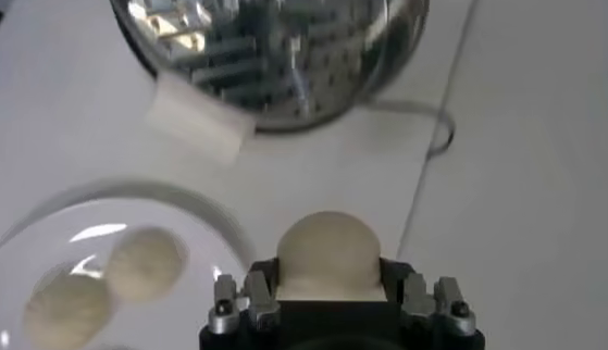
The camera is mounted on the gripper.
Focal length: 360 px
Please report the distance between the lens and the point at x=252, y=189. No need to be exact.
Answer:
Around 52 cm.
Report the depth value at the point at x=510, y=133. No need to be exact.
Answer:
I'd estimate 67 cm.
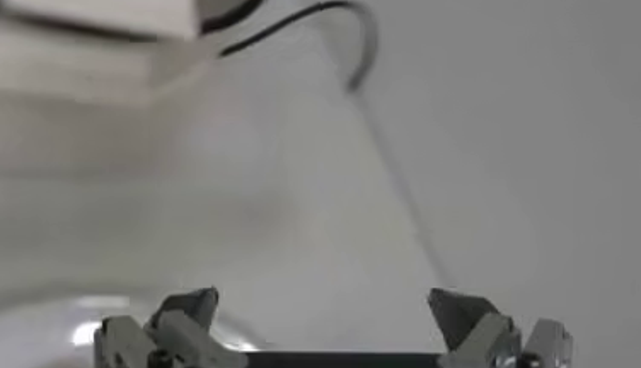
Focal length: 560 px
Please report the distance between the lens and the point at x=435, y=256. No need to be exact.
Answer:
Around 49 cm.
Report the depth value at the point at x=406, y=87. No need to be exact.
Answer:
I'd estimate 57 cm.
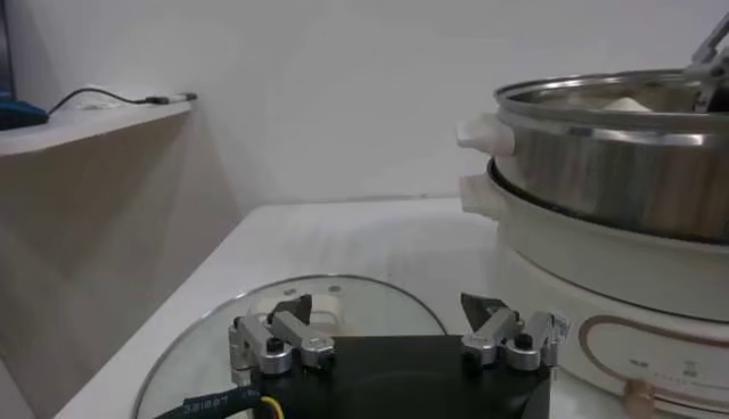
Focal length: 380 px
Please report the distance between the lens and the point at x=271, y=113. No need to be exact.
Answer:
Around 68 cm.
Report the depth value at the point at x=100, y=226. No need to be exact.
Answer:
I'd estimate 80 cm.
